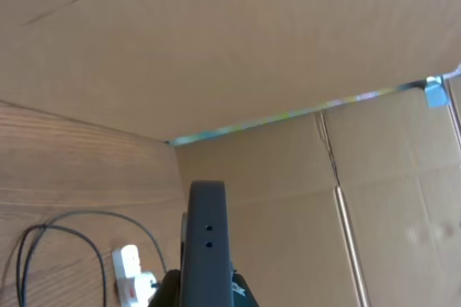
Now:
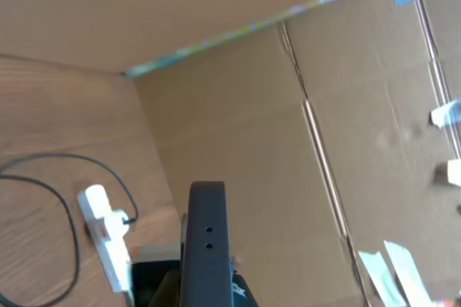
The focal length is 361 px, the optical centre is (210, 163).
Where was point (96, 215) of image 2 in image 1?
[127, 275]
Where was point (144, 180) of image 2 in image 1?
[173, 245]
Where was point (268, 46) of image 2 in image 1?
[305, 133]
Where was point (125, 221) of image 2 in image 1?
[153, 284]
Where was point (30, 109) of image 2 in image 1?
[86, 168]
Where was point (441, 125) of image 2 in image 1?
out of view
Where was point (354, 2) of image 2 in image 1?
[389, 102]
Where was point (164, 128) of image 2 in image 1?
hidden
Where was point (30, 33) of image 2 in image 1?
[101, 104]
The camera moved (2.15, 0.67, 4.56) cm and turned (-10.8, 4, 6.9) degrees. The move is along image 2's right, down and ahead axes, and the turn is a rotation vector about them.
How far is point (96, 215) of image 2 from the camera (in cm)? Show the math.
Match in image 1: (127, 275)
Lens distortion: small
With the camera's turn undone = (127, 275) rotated by (10.8, -4, -6.9) degrees = (114, 215)
Parallax in x = 114 − 96 = 18 px
Pixels from centre = 114 − 210 = -96 px
Depth = (focal length × move right − pixels from centre × move ahead) / parallax = (361 × 2.15 − (-96) × 4.56) / 18 = (776.15 − (-437.76)) / 18 = 1213.91 / 18 = 67.4 cm
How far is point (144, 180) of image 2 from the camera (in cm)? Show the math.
Match in image 1: (173, 245)
Lens distortion: small
With the camera's turn undone = (173, 245) rotated by (10.8, -4, -6.9) degrees = (155, 181)
Parallax in x = 155 − 144 = 11 px
Pixels from centre = 155 − 210 = -55 px
Depth = (focal length × move right − pixels from centre × move ahead) / parallax = (361 × 2.15 − (-55) × 4.56) / 11 = (776.15 − (-250.8)) / 11 = 1026.95 / 11 = 93.4 cm
